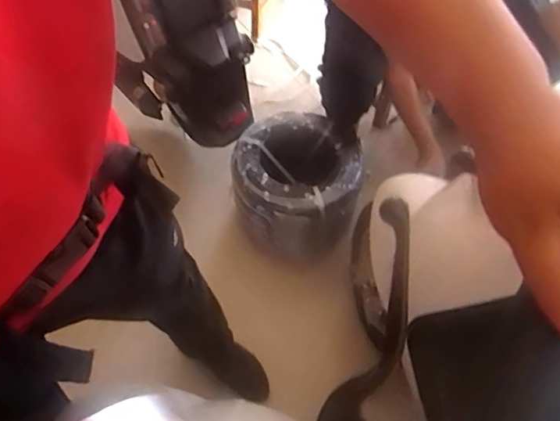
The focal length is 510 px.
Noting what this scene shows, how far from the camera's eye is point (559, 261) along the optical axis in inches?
9.70

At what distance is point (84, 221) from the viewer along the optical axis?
39.4 cm

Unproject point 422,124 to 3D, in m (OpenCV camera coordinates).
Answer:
(0.333, -0.200, 1.229)

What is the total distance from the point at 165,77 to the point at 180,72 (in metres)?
0.038

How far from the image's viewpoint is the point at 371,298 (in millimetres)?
1129

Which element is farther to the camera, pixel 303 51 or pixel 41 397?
pixel 303 51

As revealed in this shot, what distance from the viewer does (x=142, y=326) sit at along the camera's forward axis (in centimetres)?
105.7

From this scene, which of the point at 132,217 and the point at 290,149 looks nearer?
the point at 132,217

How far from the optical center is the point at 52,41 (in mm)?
237

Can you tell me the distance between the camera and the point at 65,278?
40.8 centimetres

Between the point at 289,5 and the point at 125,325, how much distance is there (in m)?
1.422

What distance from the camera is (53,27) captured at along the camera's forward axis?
0.232 m

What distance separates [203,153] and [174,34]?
1.557 ft

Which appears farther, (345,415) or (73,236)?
(73,236)

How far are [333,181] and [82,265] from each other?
906 mm

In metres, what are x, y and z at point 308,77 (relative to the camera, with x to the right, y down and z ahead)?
(0.102, -0.471, 1.838)

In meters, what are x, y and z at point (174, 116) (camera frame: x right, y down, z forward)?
(-0.328, -0.293, 1.581)

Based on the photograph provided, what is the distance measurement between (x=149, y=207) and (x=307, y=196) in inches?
25.13

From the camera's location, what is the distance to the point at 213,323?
1041mm

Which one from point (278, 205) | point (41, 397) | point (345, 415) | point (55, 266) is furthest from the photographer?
point (278, 205)

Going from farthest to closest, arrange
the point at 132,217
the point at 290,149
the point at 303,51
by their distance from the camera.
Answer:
the point at 303,51
the point at 290,149
the point at 132,217

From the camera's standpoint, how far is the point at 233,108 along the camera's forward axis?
129.0 cm

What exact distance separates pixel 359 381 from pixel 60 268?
0.822 ft
